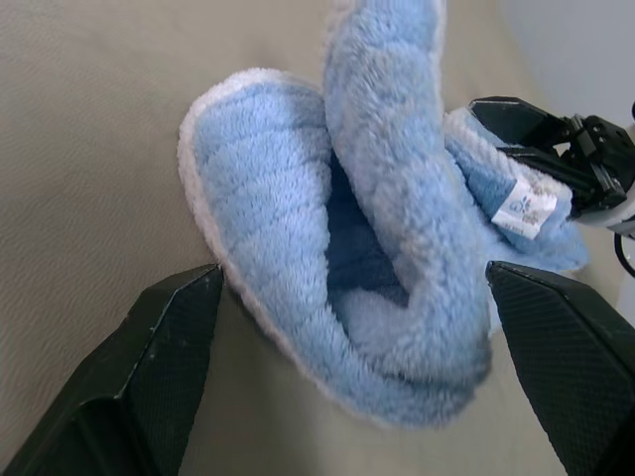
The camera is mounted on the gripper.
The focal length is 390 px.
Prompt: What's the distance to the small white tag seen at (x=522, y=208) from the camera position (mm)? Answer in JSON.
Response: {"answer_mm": 197}

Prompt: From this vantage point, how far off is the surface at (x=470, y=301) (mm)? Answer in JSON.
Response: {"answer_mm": 87}

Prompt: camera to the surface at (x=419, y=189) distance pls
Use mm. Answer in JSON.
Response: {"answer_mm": 85}

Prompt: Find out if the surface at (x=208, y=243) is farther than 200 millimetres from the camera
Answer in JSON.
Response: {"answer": false}

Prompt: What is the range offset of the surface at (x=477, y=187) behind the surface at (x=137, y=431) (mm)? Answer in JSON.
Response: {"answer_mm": 139}

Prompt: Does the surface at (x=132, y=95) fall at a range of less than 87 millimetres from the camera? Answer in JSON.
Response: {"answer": false}

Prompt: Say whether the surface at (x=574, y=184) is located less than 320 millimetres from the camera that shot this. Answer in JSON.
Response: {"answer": true}

